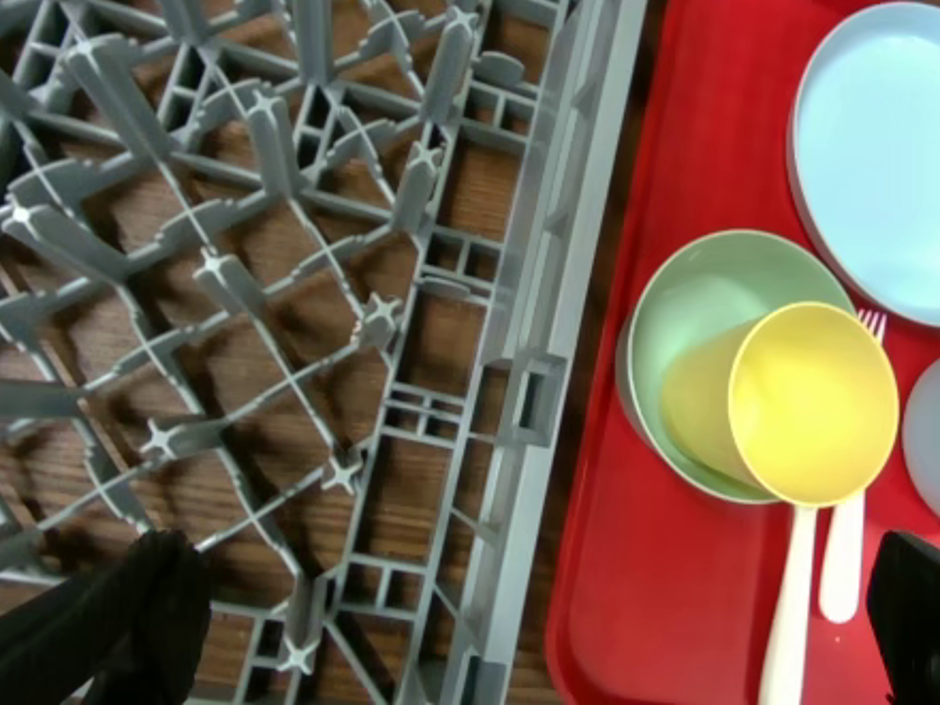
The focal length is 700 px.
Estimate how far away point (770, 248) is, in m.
0.32
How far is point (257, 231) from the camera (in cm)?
29.6
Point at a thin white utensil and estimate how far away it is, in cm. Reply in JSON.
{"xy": [840, 580], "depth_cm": 34.6}
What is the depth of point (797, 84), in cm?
38.5
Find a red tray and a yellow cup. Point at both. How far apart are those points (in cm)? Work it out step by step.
Red tray: at (674, 554), depth ~ 33.3 cm
Yellow cup: at (782, 392), depth ~ 32.0 cm
Gap in the image plane ~ 9.3 cm
Depth gap = 33.3 - 32.0 = 1.3 cm
Total distance = sqrt(gap in the image plane**2 + depth gap**2) = sqrt(9.3**2 + 1.3**2) = 9.4 cm
